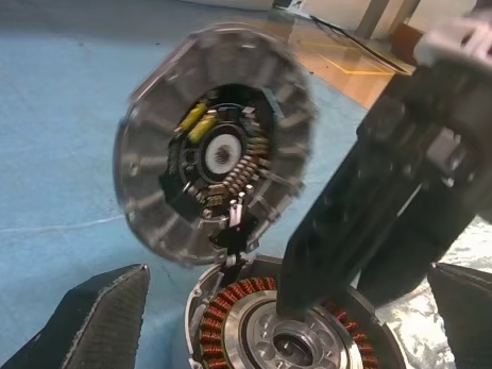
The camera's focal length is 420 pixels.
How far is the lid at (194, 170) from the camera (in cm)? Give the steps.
Physical size ≈ 8.9 cm
Edge pixels: (141, 240), (286, 49)
Size in pixels = sqrt((286 - 141)^2 + (240 - 49)^2) = 240 px
Distance = focal length * physical size / size in pixels = 420 * 8.9 / 240 = 15.6 cm
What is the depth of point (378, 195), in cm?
14.1
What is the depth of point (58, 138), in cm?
26.5
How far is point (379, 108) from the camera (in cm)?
15.2
